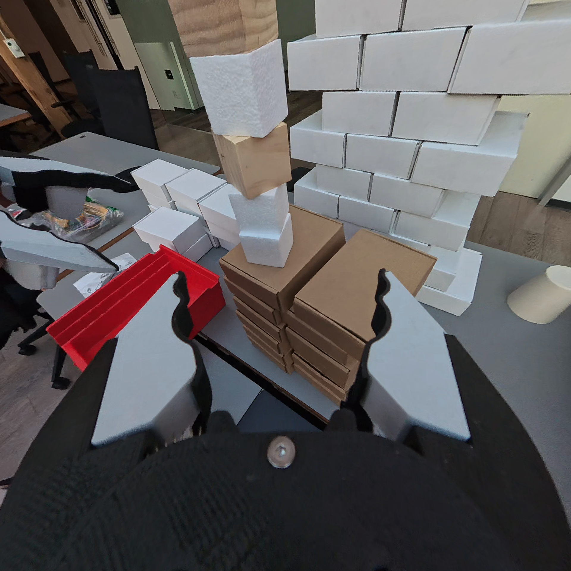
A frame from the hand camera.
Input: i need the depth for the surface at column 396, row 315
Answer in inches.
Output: 3.7 in.
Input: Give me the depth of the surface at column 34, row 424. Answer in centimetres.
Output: 115.6 cm.
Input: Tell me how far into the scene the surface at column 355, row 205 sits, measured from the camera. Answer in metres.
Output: 0.446 m.
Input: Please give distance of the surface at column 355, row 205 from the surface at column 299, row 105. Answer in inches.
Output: 170.5 in.
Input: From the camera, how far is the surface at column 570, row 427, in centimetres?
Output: 37.3 cm.
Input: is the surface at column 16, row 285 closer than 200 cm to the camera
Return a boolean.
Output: True
